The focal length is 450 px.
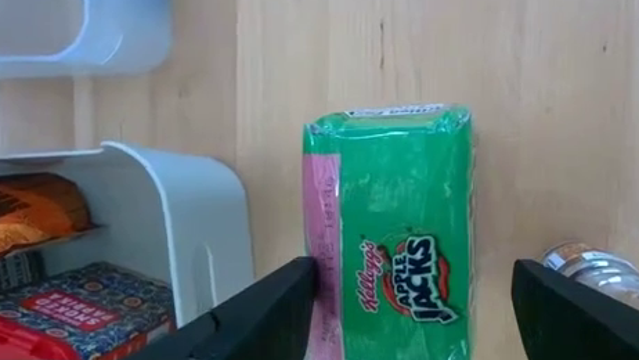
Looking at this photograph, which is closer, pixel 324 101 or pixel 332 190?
pixel 332 190

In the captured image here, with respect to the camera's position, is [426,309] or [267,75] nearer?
[426,309]

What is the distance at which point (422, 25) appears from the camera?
21.1cm

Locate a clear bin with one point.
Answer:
(208, 216)

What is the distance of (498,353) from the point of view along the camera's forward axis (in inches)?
8.30

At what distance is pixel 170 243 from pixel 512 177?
0.151 metres

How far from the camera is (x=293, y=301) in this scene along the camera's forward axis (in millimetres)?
88

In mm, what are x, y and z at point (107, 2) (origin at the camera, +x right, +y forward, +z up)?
(-84, 192, 71)

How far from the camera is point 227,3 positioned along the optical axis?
0.770ft

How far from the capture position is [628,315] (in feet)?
0.224

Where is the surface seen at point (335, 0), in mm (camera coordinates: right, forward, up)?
(8, 221, 87)

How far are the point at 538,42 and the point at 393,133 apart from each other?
140 mm

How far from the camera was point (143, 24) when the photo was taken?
21.8 cm

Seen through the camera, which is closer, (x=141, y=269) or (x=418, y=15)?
(x=418, y=15)

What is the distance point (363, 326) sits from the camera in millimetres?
105

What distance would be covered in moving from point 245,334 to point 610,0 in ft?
0.702

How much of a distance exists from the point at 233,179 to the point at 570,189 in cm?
16.4

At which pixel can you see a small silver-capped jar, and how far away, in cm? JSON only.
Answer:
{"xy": [605, 276], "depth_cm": 15.5}

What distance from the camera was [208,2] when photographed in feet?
0.777
